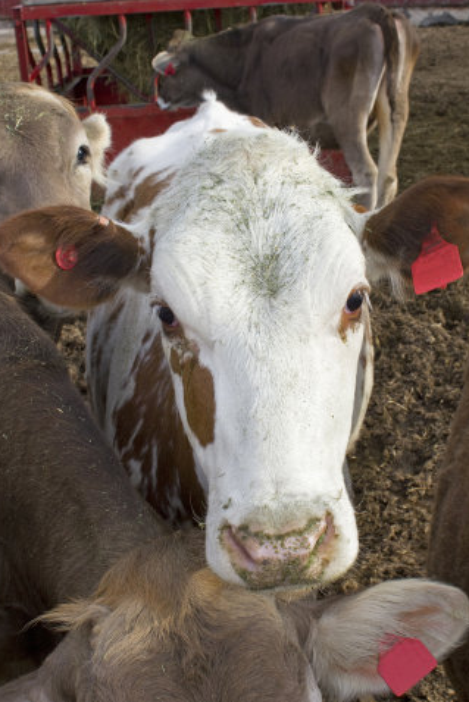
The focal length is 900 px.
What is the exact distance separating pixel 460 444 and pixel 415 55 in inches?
256

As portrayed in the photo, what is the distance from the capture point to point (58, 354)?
2686 millimetres

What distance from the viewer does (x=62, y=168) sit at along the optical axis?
3.95 m

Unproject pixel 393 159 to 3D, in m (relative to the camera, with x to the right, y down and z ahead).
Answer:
(1.37, -1.66, 7.76)

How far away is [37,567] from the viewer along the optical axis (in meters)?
2.21

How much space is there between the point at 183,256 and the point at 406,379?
2.89 meters

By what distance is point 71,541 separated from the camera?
2.12 meters

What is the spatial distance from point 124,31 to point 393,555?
569 cm

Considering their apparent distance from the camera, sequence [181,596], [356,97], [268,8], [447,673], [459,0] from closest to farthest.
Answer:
1. [181,596]
2. [447,673]
3. [356,97]
4. [268,8]
5. [459,0]

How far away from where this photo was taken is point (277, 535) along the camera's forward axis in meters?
1.77

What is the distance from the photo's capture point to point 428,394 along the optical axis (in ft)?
15.6

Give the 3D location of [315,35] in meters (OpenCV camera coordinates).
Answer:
(0.76, -2.98, 8.48)

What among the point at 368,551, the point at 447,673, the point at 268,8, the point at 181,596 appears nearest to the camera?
the point at 181,596

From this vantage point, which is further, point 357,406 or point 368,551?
point 368,551

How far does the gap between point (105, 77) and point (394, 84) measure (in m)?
3.35

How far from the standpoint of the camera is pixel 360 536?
3.91m

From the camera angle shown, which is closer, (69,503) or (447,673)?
(69,503)

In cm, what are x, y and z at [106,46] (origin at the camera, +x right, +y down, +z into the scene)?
(-137, -327, 968)

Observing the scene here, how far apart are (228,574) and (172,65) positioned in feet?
27.2

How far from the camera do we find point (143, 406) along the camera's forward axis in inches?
123

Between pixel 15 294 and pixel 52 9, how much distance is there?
5.05m

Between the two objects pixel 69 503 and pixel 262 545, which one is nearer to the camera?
pixel 262 545

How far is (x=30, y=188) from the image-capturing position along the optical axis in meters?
3.80
